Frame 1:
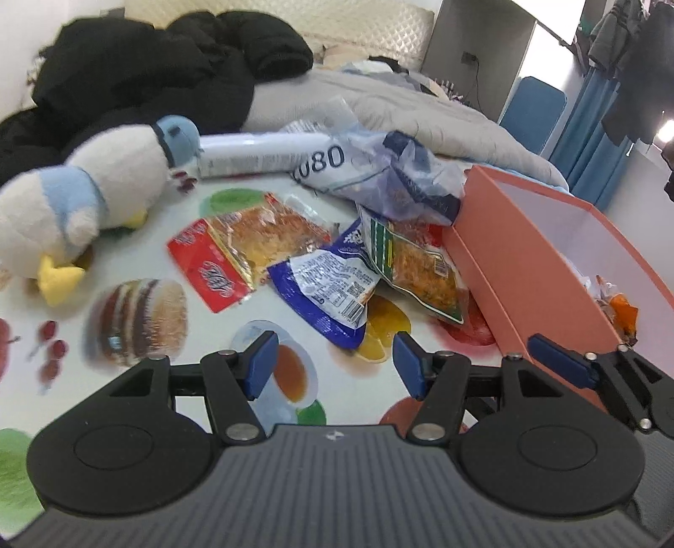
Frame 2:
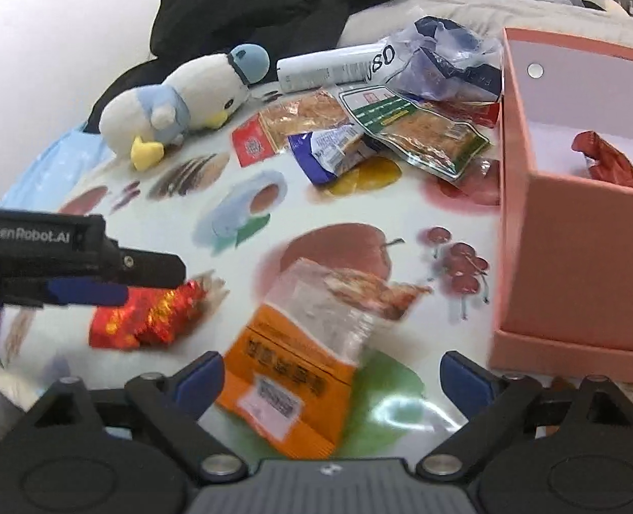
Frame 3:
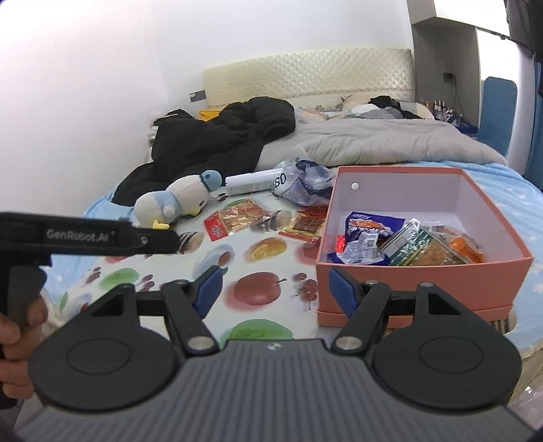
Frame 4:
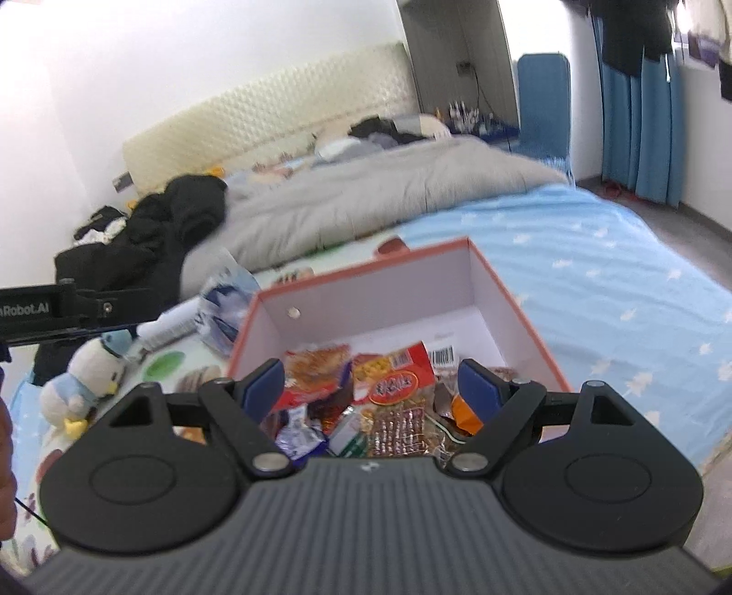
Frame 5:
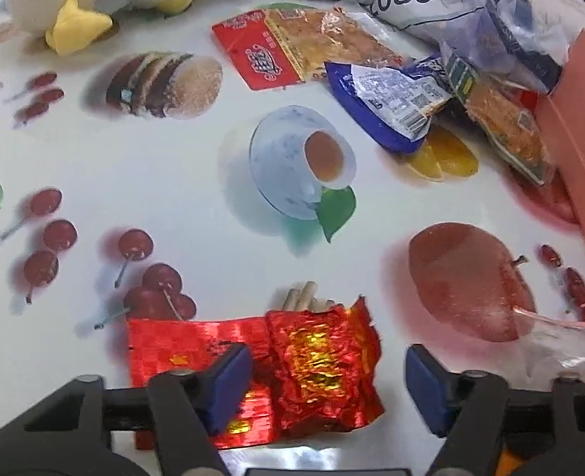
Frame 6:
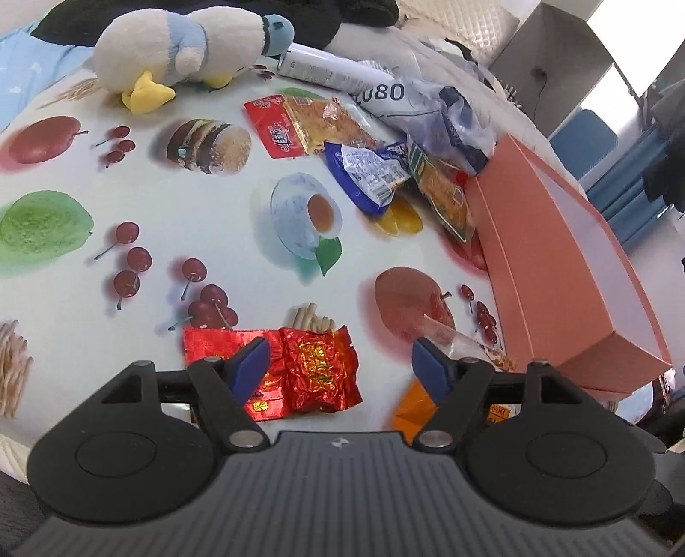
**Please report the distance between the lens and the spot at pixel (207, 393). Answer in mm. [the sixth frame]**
75

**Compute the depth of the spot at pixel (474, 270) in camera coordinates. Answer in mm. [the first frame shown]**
346

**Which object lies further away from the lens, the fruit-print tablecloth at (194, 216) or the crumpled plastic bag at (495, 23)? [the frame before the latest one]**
crumpled plastic bag

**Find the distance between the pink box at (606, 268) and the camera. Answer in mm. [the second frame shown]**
112

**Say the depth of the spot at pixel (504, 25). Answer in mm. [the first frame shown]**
1341

